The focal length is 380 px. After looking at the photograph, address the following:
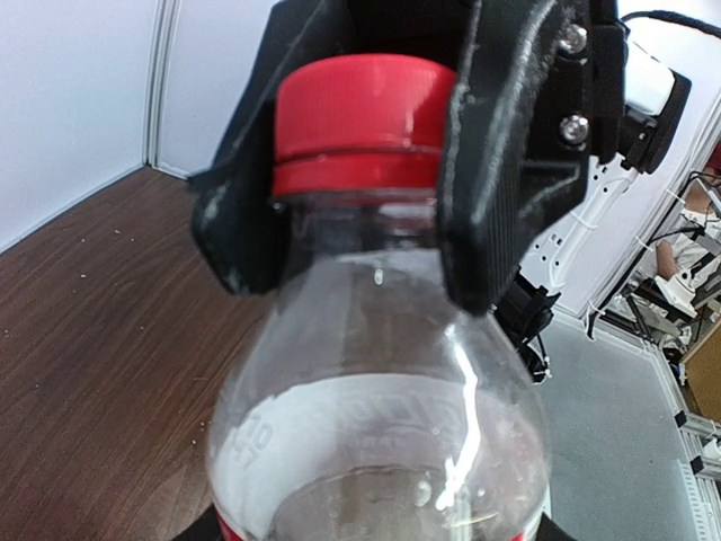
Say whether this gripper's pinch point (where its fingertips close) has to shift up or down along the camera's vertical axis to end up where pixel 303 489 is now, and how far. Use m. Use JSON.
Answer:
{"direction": "up", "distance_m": 0.019}

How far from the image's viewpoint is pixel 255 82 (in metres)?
0.063

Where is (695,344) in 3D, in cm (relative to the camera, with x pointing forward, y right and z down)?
(222.9, 259.3, 49.7)

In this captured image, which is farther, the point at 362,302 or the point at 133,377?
the point at 133,377

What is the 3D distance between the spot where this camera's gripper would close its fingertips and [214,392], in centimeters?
32.9

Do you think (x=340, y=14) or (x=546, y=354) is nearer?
(x=340, y=14)

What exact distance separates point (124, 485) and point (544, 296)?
50.5 centimetres

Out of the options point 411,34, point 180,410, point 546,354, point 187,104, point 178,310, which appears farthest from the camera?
point 187,104

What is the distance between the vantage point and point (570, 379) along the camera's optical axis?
0.563 meters

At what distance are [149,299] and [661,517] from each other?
79.2 cm

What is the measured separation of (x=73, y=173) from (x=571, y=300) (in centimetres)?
99.5

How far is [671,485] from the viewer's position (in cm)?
42.5

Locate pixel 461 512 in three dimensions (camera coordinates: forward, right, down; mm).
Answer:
(54, 15, 38)

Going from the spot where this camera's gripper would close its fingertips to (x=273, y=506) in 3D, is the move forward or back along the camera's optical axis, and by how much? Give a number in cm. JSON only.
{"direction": "back", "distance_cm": 3.8}

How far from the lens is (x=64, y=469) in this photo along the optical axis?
0.241 m

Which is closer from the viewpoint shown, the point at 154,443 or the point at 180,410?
the point at 154,443

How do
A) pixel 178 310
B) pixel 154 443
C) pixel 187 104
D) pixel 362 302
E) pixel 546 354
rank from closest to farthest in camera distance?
1. pixel 362 302
2. pixel 154 443
3. pixel 178 310
4. pixel 546 354
5. pixel 187 104

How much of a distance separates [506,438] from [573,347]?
27.17 inches

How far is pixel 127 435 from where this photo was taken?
0.968 ft

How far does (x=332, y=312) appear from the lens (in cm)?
6.2

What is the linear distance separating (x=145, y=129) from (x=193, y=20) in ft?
0.828

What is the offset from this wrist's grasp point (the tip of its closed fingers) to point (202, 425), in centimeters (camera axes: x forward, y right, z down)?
(24.3, -17.0, 9.0)

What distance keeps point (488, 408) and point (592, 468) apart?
523 millimetres

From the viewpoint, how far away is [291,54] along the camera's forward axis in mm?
65

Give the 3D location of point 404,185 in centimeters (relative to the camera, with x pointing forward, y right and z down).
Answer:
(5.2, 0.5, -1.4)

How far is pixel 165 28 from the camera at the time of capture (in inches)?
21.60

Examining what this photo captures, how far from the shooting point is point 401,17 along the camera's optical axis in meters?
0.083
